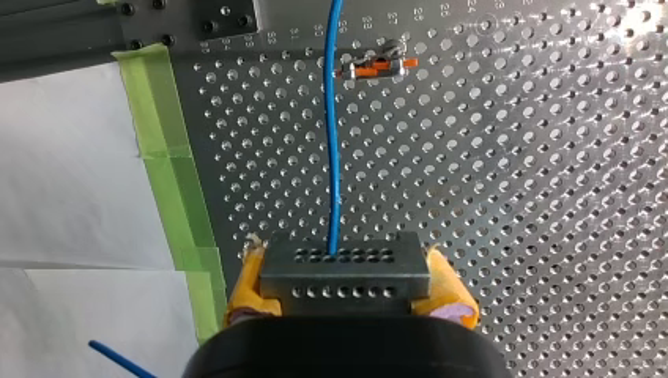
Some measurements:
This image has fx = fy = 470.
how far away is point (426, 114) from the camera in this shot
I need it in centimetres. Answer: 39.3 centimetres
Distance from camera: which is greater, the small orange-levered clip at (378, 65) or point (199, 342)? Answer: Point (199, 342)
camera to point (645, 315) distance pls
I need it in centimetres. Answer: 42.1 centimetres
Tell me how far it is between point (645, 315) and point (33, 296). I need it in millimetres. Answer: 629 millimetres
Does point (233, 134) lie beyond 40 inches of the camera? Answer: No
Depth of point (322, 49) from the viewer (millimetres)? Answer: 390 millimetres
